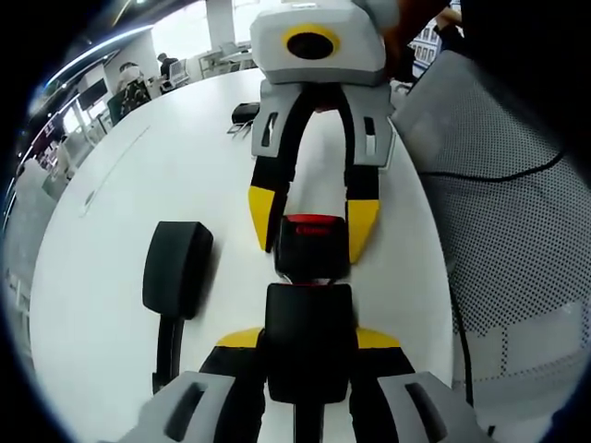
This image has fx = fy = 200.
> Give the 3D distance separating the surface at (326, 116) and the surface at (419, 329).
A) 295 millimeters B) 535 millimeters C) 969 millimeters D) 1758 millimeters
A
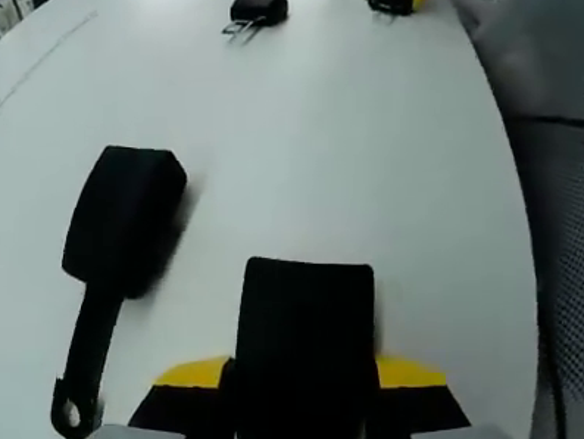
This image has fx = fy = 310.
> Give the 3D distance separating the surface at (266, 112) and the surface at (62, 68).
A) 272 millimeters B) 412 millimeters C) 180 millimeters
A
